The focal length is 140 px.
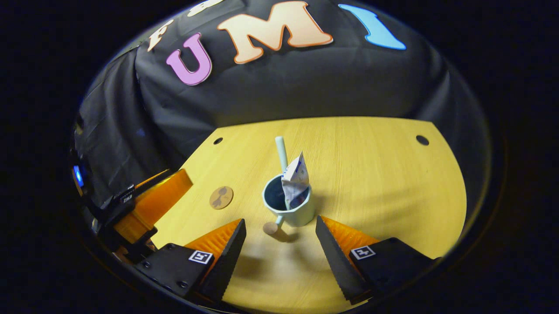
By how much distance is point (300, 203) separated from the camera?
7.23 inches

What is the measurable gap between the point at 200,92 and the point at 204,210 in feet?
1.811

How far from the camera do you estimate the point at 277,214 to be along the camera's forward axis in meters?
0.185

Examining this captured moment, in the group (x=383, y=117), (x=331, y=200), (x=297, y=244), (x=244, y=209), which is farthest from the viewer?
(x=383, y=117)

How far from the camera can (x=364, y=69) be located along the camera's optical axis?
0.297m

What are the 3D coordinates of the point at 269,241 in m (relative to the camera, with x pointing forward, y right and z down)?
(0.231, -0.020, 0.181)

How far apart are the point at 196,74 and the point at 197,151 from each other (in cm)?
43.8

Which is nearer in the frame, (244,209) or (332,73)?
(244,209)

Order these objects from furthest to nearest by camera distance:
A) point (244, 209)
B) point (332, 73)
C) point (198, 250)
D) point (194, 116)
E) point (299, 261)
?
point (194, 116) > point (332, 73) > point (244, 209) > point (299, 261) > point (198, 250)

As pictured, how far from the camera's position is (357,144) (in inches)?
14.02

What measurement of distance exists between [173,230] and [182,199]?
136mm

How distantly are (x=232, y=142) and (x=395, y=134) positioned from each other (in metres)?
0.631

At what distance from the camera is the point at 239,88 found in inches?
19.27

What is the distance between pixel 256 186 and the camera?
0.351 m

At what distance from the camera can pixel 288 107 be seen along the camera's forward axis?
0.522m

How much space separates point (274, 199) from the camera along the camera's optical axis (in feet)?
0.761

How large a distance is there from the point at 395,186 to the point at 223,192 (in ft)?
1.437

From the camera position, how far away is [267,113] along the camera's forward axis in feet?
1.870

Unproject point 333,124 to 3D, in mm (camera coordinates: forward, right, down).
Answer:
(464, 196, -149)

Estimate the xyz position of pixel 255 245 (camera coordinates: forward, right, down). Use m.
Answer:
(0.230, -0.048, 0.193)

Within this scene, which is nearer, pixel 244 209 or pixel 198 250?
pixel 198 250

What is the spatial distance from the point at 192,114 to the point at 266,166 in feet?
1.692

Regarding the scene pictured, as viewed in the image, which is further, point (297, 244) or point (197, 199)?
point (197, 199)
